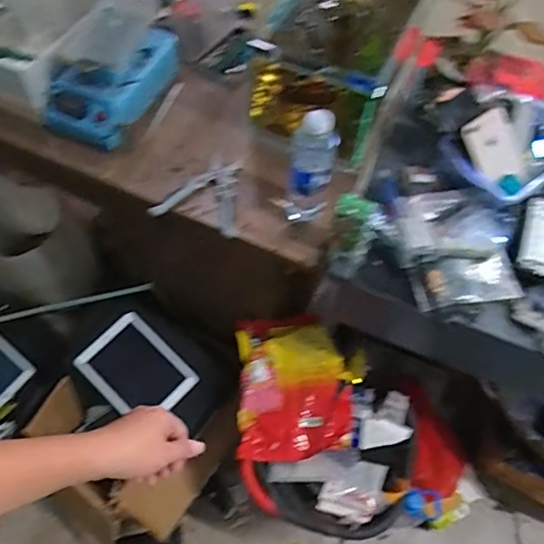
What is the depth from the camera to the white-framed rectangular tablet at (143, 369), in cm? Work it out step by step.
Edge pixels: (101, 333), (174, 407)
True span across the view ≈ 23.7 cm
Apparent span = sqrt((174 - 101)^2 + (407 - 333)^2) = 104 px
Focal length ≈ 530 px
Depth = focal length * true span / apparent span = 530 * 23.7 / 104 = 120.8 cm
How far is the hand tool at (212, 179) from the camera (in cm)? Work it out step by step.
Edge pixels: (147, 210), (235, 210)
True span across the view ≈ 14.6 cm
Apparent span = 235 - 147 = 88 px
Depth = focal length * true span / apparent span = 530 * 14.6 / 88 = 87.9 cm
